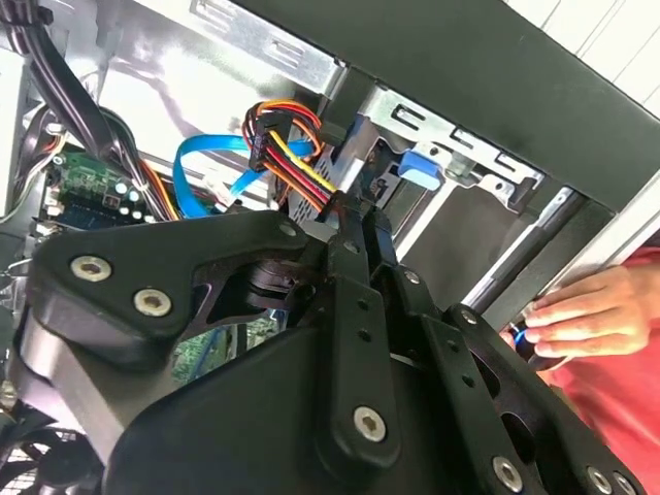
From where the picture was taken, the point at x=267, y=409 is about 0.065 m away.
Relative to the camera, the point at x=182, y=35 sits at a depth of 0.263 m.
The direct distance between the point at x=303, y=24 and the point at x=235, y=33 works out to 0.020 m.
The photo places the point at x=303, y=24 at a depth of 0.116 m.
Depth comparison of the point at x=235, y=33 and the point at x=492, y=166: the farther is the point at x=492, y=166.
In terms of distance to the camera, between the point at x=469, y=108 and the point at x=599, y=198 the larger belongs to the point at x=599, y=198.
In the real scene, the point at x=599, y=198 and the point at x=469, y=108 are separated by 0.074 m, point to point.
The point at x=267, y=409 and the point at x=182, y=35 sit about 0.270 m from each other.
